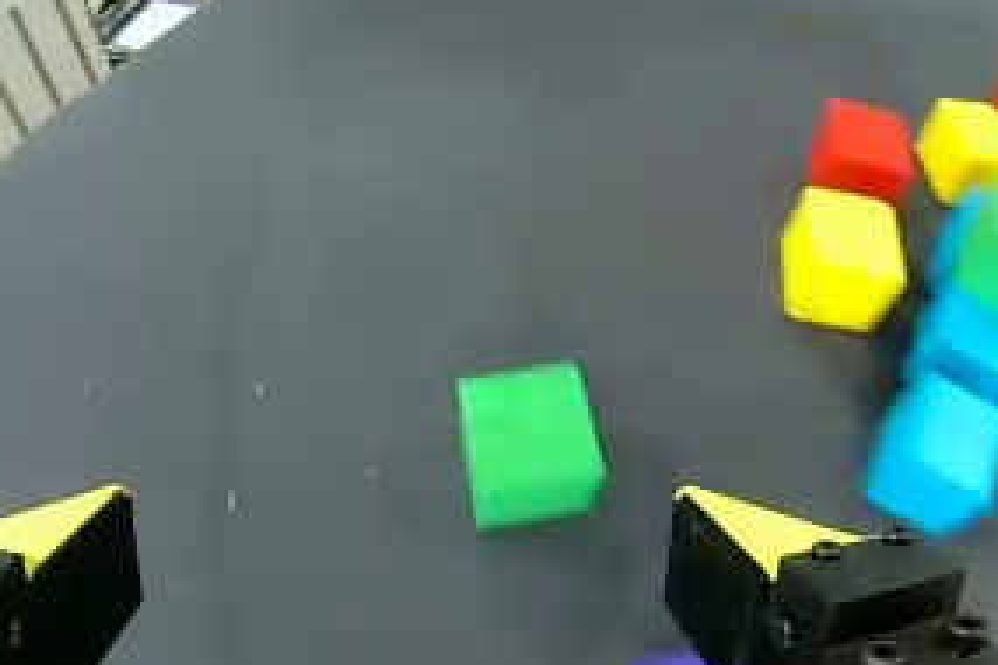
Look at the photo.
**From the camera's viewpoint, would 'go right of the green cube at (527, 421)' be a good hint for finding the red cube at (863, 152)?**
Yes.

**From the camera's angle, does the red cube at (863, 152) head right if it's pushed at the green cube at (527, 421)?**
No.

